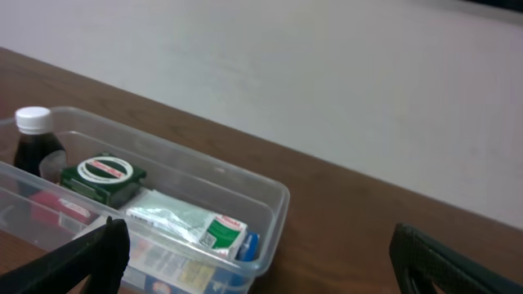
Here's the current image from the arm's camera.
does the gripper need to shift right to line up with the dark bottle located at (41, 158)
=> No
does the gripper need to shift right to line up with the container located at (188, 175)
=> No
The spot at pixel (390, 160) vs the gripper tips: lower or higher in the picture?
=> Higher
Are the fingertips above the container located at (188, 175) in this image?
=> No
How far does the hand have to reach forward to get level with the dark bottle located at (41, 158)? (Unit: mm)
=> Approximately 182mm
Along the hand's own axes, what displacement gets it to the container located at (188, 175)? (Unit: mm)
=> Left 87mm; down 95mm; forward 206mm
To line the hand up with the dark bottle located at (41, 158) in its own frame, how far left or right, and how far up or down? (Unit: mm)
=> Left 240mm; down 61mm
